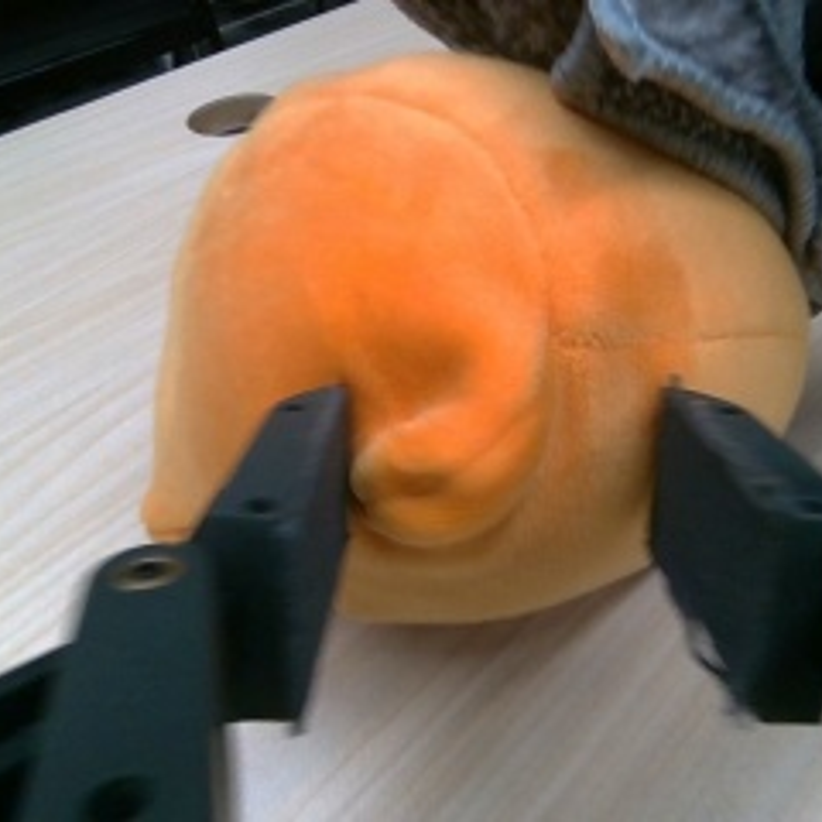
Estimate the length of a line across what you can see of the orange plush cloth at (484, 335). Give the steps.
Real size ≈ 9.4 cm
Edges: (371, 619), (573, 113)
Apparent size = √((573 − 371)² + (619 − 113)²) = 545 px
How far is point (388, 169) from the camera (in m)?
0.105
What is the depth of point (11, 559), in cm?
19.4
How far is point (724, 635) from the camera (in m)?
0.085
